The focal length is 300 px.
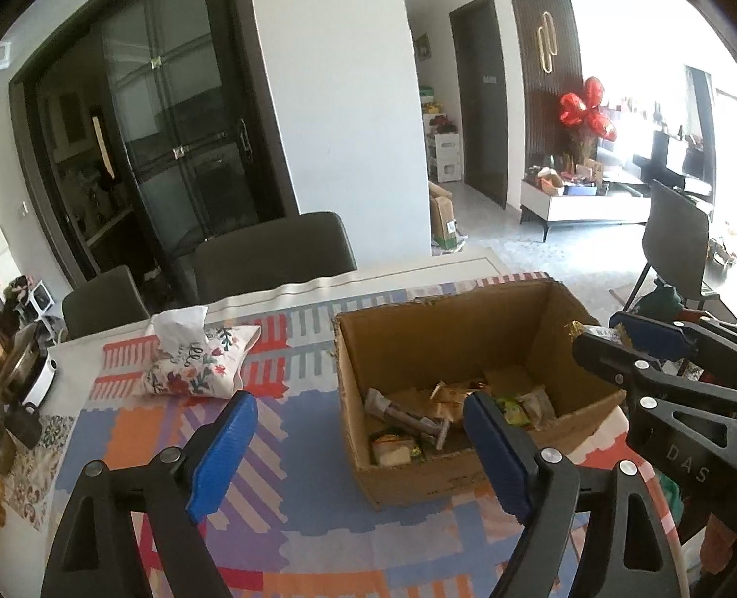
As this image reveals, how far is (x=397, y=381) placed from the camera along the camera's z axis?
336 mm

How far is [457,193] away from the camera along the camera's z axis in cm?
295.4

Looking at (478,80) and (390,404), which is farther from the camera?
(478,80)

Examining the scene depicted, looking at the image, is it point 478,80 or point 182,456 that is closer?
point 182,456

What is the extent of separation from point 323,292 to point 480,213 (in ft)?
7.68

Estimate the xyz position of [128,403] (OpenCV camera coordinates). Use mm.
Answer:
(-429, 182, 387)

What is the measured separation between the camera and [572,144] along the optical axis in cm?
182.4

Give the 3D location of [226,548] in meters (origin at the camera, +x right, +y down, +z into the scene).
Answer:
(-0.154, 0.270, 0.215)

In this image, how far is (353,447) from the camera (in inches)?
6.75

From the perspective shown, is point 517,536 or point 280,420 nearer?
point 517,536

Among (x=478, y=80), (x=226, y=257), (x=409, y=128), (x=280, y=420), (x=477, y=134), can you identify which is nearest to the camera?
(x=280, y=420)

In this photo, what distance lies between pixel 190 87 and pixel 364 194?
0.97m

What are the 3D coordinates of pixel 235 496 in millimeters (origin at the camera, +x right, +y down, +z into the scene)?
(-153, 228, 269)

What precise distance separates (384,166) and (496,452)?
1290mm

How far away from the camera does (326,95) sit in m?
0.99

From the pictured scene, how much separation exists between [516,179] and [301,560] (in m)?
2.69

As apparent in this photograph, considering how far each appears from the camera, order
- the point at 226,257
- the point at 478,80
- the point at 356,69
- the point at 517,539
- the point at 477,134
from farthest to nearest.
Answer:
the point at 477,134
the point at 478,80
the point at 356,69
the point at 226,257
the point at 517,539

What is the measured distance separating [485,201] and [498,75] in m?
1.28

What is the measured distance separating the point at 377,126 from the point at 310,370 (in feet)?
3.52

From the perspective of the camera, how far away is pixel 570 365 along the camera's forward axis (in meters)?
0.26

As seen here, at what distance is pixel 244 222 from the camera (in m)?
1.36

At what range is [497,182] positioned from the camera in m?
2.60

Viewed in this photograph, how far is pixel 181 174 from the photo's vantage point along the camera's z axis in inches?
45.15
